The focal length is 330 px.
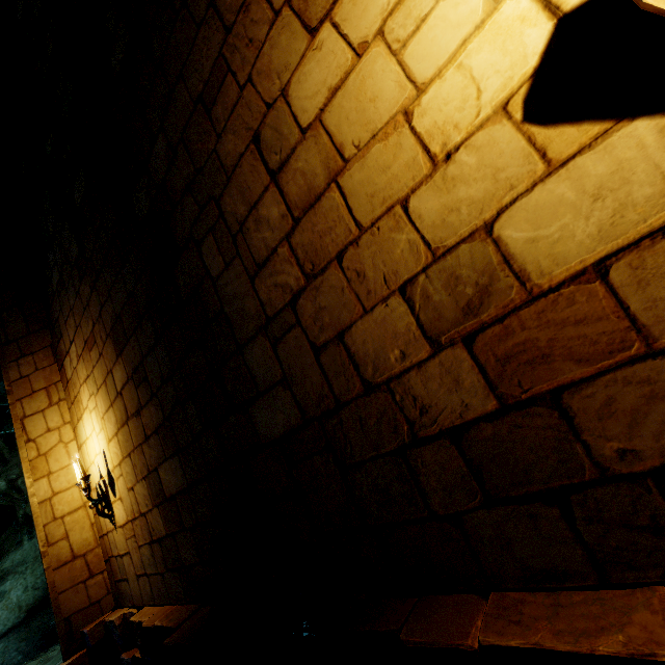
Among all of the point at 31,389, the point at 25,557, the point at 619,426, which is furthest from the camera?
the point at 25,557

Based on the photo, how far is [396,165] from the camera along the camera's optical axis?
1.48 m

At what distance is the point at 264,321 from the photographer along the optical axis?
2.15 meters

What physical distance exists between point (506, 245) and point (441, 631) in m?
1.55

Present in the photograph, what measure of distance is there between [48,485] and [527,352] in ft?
22.5

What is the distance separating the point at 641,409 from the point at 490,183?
2.99ft

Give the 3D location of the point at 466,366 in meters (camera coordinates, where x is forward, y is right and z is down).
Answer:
(1.38, 0.55, 0.14)

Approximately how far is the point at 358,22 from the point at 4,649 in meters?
11.7

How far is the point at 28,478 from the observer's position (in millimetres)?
5117

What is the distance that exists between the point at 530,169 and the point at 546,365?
0.69 meters

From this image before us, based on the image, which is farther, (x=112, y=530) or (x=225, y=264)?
(x=112, y=530)

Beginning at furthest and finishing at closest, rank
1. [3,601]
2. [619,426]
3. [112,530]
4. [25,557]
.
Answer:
[25,557] → [3,601] → [112,530] → [619,426]

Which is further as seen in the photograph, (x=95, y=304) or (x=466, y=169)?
(x=95, y=304)

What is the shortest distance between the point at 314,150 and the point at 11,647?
11096 millimetres

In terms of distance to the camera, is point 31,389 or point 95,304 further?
point 31,389

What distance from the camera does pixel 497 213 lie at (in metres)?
1.25

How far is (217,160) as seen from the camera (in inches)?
91.4

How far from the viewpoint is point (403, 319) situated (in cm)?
153

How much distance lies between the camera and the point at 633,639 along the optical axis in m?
0.96

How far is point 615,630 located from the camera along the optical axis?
1.01 meters

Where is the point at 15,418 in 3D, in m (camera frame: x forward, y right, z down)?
(5.32, -5.08, 1.37)

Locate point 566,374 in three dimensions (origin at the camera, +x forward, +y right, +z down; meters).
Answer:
(1.16, 0.82, 0.15)

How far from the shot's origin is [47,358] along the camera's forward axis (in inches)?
221
